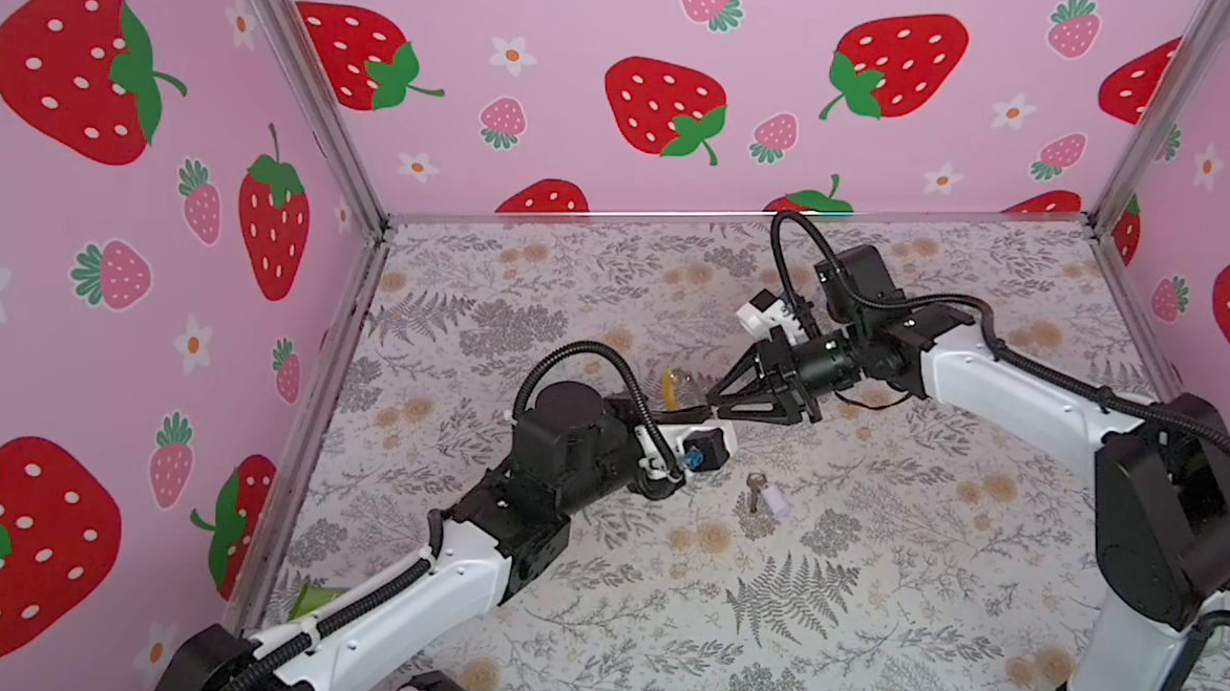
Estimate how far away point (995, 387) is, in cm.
60.0
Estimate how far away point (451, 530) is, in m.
0.593
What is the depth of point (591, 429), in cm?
63.2
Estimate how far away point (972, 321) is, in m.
0.668
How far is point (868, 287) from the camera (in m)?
0.729
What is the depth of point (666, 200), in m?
1.259
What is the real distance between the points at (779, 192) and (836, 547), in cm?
57.5
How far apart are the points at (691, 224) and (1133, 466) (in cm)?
84.4
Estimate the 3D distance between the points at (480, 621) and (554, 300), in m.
0.459
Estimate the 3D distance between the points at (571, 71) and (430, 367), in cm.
45.7
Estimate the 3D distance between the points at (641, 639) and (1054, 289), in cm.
77.5
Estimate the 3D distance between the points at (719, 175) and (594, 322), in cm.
31.0
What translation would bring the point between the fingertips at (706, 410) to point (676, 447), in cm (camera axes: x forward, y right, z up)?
-13.2, -2.8, -1.2
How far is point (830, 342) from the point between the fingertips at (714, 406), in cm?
14.1
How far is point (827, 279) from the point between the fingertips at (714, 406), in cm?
18.0
